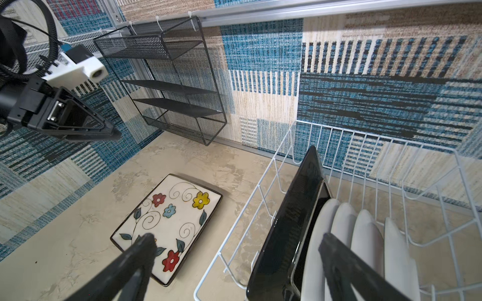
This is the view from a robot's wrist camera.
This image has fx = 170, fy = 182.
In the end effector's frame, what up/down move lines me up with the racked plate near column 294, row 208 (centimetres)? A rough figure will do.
The gripper's vertical error to the racked plate near column 294, row 208, expressed in its own frame, is 7 centimetres down.
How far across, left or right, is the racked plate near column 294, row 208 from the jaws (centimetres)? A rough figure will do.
For the racked plate near column 294, row 208: 7 centimetres to the right.
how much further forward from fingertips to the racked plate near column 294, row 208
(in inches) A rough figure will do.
About 4 inches, forward only.
